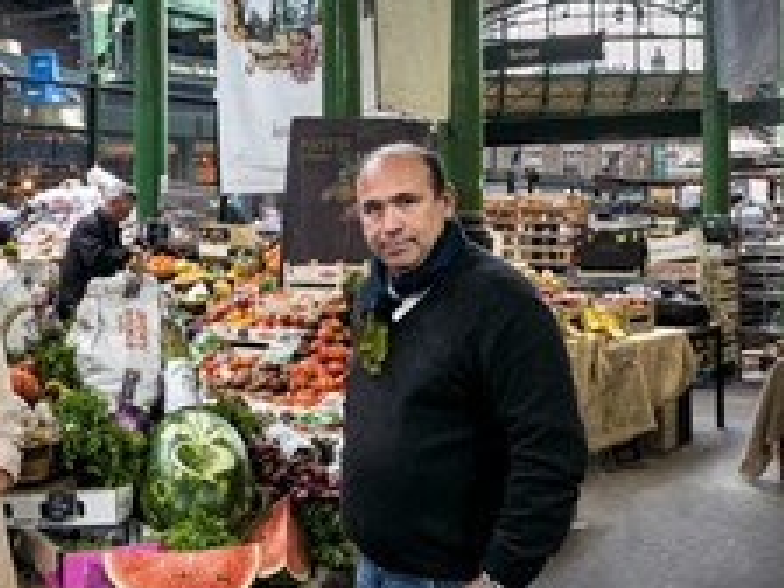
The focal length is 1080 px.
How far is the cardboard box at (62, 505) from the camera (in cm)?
247.3
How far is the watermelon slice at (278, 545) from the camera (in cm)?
247.1
